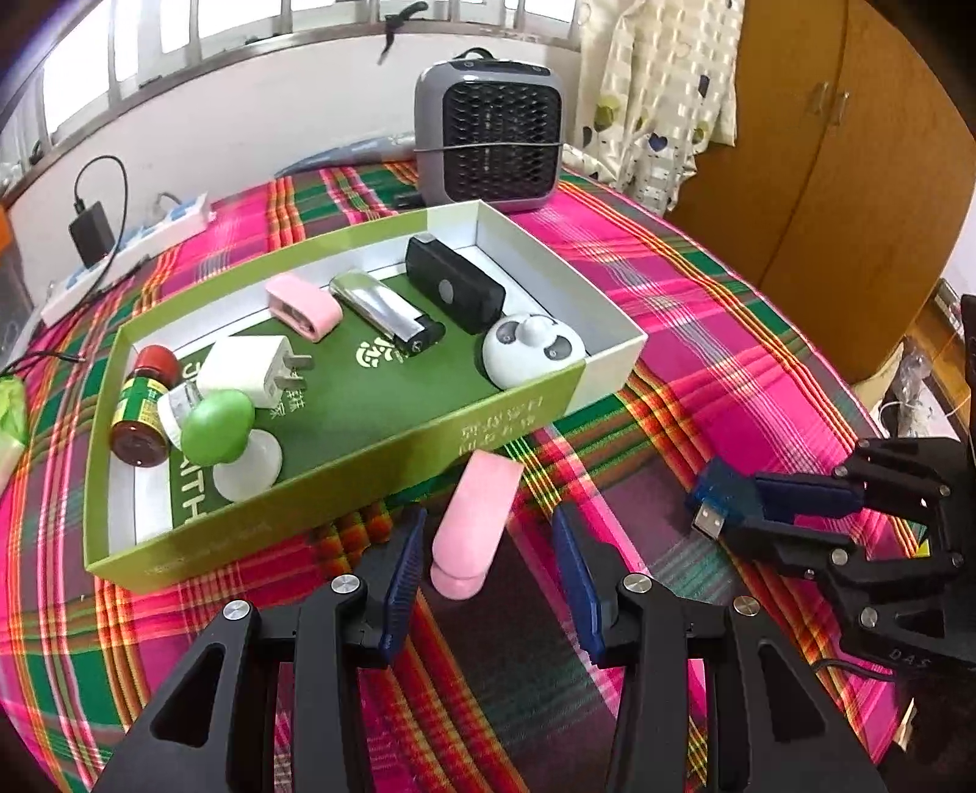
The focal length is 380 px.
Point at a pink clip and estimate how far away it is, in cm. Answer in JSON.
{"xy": [473, 524], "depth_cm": 11.0}
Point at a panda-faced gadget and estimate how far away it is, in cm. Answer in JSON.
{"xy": [531, 351], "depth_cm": 15.4}
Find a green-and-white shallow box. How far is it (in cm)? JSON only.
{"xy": [341, 488], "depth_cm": 11.1}
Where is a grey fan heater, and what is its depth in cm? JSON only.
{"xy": [488, 128], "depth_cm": 20.8}
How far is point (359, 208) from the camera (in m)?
0.28
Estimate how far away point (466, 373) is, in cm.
16.9
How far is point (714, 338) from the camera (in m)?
0.20
